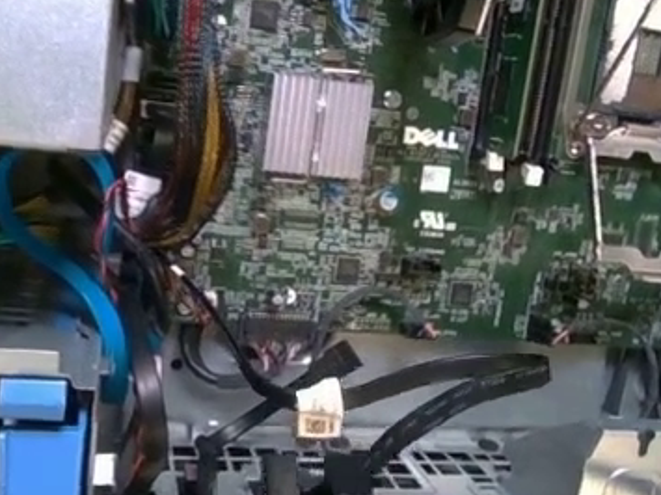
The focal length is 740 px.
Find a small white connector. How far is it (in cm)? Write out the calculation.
Location: (319, 404)
Edges: (296, 409), (343, 409)
Size in pixels = 343 - 296 = 47 px
Real size: about 1.4 cm
Depth = focal length * real size / size in pixels = 740 * 1.4 / 47 = 22.0 cm
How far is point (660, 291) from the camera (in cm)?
36.7
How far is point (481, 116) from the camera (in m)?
0.325
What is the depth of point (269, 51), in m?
0.306
